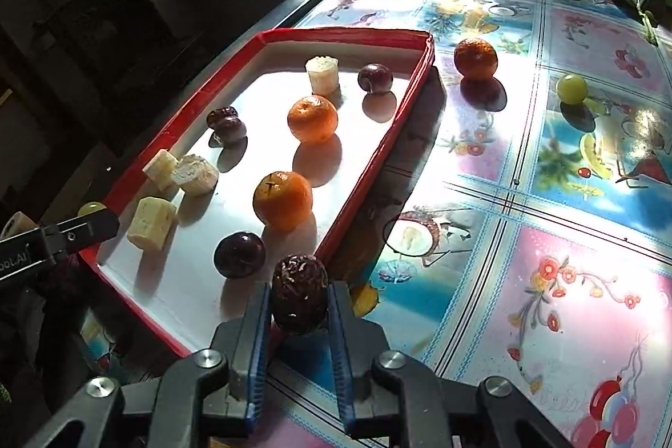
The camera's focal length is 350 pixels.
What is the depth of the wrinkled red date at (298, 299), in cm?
12.7
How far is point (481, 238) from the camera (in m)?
0.175
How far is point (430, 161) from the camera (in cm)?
21.9
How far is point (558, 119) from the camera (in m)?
0.196
